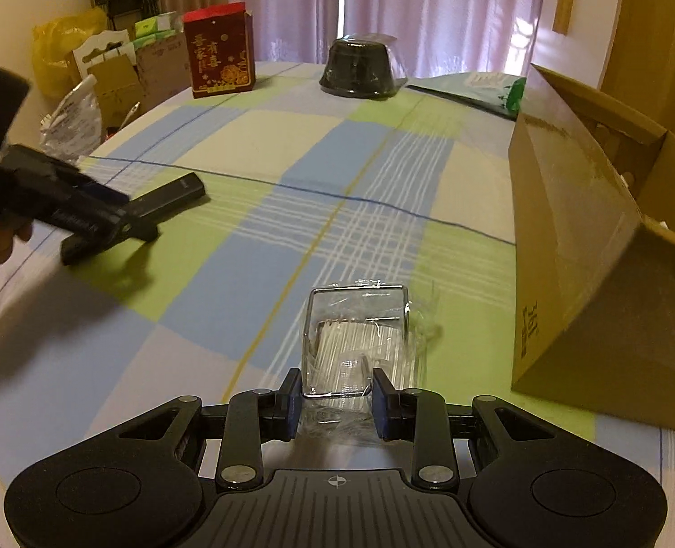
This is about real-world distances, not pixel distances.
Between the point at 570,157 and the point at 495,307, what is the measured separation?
4.48 inches

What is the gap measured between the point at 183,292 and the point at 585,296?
236 millimetres

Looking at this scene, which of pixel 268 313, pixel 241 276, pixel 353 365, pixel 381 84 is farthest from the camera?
pixel 381 84

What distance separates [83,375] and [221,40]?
0.511 meters

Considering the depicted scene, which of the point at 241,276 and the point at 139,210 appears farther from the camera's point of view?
the point at 139,210

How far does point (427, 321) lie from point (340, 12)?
1499 mm

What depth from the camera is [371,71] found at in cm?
45.3

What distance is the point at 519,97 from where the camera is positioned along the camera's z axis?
0.430 m

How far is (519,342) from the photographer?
0.600 feet

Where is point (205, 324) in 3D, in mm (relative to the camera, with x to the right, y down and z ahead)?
(-84, 31, 201)

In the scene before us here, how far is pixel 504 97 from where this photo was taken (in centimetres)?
44.3

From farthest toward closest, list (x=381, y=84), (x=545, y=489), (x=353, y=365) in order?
(x=381, y=84) → (x=353, y=365) → (x=545, y=489)

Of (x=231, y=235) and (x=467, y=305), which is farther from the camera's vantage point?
(x=231, y=235)

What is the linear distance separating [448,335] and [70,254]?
12.39 inches

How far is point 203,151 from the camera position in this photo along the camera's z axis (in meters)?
0.361

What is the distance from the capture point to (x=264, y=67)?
0.609 m

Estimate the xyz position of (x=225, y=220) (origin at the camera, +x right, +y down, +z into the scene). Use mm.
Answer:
(-94, -46, 273)

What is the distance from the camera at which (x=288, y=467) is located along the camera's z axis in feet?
0.461

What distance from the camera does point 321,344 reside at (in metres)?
0.151

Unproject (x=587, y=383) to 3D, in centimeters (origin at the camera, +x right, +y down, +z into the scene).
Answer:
(13.8, 5.8, 14.0)

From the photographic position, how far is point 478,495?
0.152 feet

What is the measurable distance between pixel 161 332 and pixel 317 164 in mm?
223

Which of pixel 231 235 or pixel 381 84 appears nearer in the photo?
pixel 231 235
